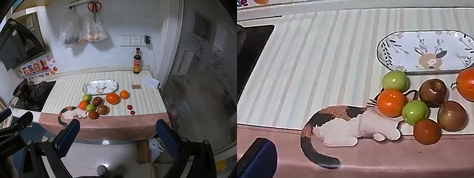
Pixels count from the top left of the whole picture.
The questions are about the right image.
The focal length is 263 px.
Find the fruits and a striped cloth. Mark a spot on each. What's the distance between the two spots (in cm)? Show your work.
Fruits: at (425, 99), depth ≈ 57.9 cm
Striped cloth: at (323, 63), depth ≈ 72.9 cm
Offset across the image ≈ 27.8 cm
Depth offset = 72.9 − 57.9 = 15.0 cm
Straight-line distance = √(offset across the image² + depth offset²) = √(27.8² + 15.0²) = 31.6 cm
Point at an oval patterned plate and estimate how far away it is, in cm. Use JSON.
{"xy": [428, 52], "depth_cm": 71.5}
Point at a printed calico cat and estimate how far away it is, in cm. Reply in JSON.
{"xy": [340, 129], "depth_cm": 57.2}
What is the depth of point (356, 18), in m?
0.864
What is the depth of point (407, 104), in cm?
55.4
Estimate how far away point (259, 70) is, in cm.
72.8
